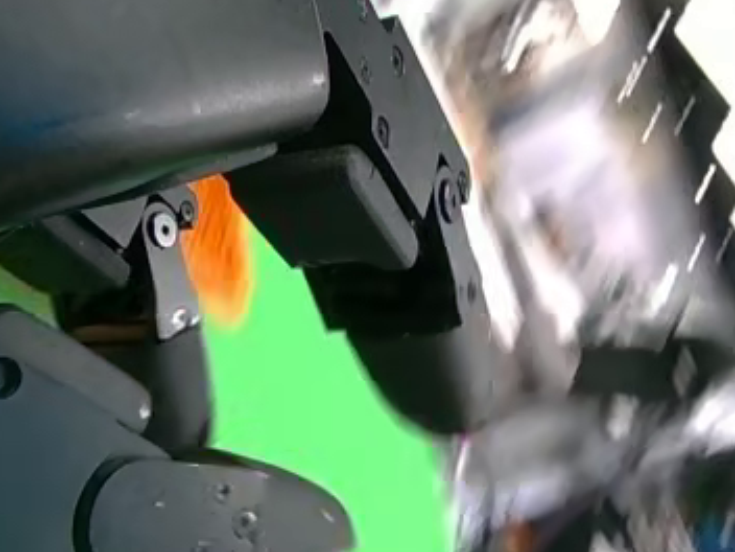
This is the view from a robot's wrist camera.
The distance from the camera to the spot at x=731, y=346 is 2.16 metres.
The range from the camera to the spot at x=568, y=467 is 2.73 metres.
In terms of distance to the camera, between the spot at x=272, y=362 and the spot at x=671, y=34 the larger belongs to the spot at x=671, y=34.
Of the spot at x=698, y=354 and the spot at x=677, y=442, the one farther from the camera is the spot at x=677, y=442.
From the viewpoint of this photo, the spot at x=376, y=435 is 0.75 metres away.
